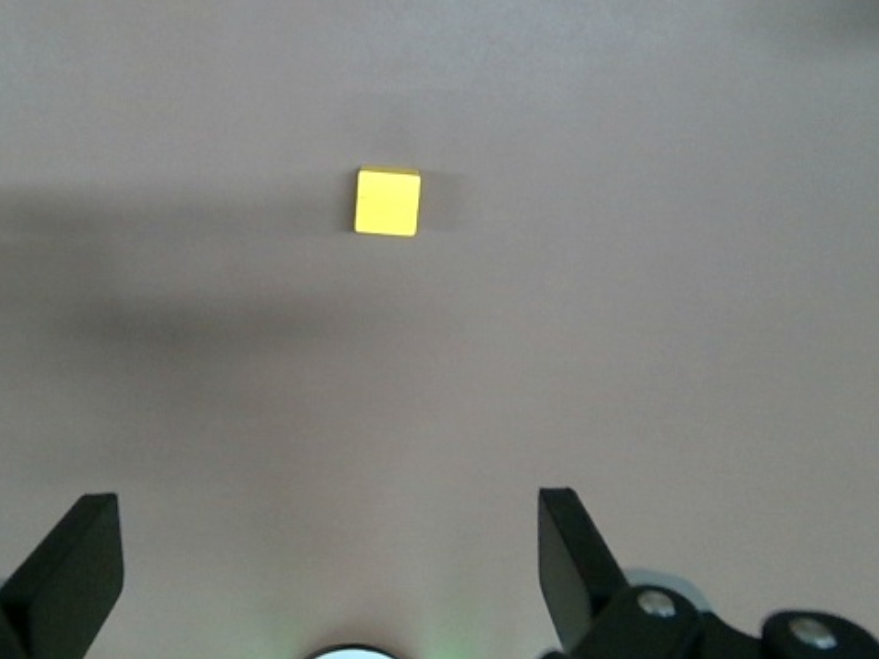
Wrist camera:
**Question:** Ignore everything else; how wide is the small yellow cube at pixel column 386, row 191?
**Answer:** Around 4.9 cm, I'd say.

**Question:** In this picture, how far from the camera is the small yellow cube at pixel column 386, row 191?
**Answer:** Estimated at 56.2 cm.

